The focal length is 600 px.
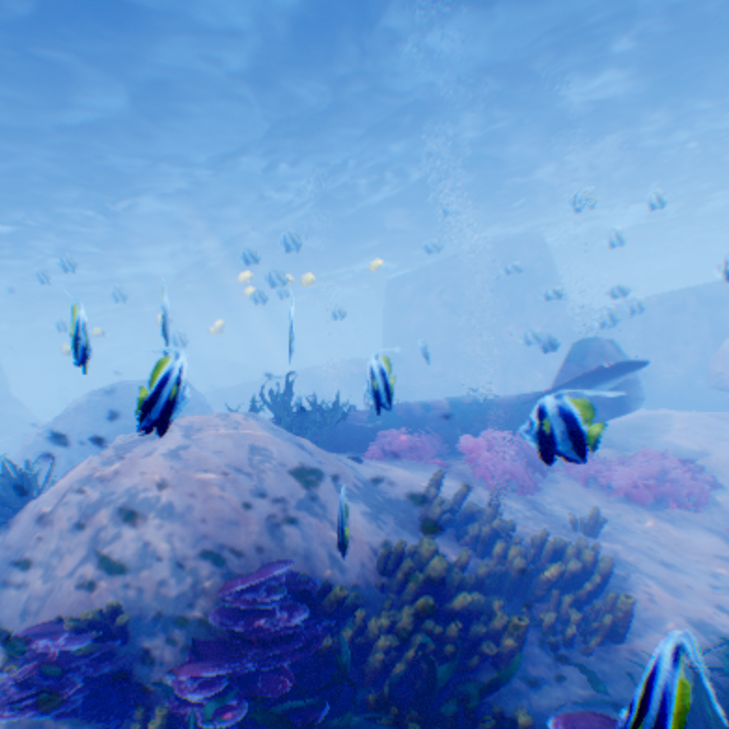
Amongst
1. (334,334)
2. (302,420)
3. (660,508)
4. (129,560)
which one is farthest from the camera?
(334,334)

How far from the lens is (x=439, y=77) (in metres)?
19.0

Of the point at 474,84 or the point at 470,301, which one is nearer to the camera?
the point at 474,84

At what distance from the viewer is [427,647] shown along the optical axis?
18.7 ft

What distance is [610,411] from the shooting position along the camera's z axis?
45.6 ft

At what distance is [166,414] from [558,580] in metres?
6.65

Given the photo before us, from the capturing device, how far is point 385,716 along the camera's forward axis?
489 centimetres

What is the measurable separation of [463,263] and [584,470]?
23715 millimetres

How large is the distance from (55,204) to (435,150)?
1473 centimetres

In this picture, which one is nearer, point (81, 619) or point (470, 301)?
point (81, 619)

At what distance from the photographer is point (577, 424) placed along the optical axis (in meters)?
3.17

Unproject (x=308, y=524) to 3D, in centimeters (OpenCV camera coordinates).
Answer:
(-70, 197, 705)

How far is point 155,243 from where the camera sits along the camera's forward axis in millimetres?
29293

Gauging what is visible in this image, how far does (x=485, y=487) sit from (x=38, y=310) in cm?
3768

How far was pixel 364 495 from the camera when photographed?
844 cm

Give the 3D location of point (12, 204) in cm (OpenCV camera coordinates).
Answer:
(-1330, -596, 2174)

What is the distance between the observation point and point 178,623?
567 cm

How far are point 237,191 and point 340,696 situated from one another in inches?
875

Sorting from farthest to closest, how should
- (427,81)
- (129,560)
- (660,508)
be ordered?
(427,81), (660,508), (129,560)

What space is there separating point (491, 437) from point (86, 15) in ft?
40.8

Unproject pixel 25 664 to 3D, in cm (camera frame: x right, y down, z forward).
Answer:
(-313, 278, 489)

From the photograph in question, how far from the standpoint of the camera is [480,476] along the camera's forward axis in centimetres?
1095

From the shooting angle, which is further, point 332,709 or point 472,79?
point 472,79
